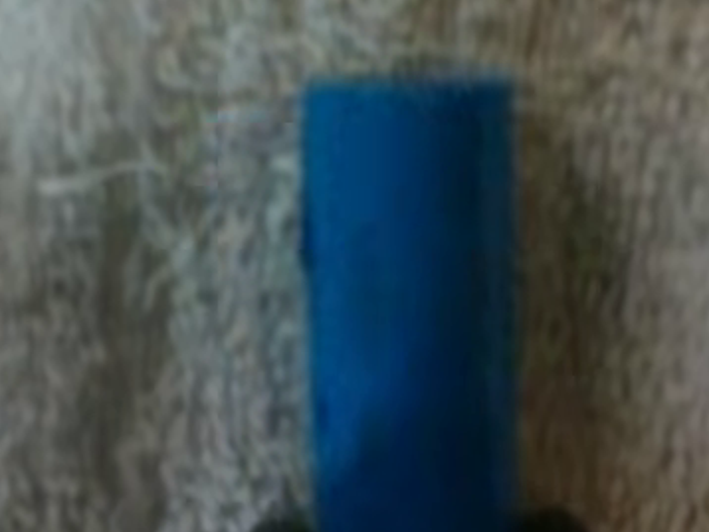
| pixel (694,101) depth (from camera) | 0.11 meters |
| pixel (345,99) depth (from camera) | 0.08 meters |
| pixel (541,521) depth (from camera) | 0.09 meters |
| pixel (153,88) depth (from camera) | 0.12 meters |
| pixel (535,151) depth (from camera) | 0.11 meters |
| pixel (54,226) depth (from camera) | 0.12 meters |
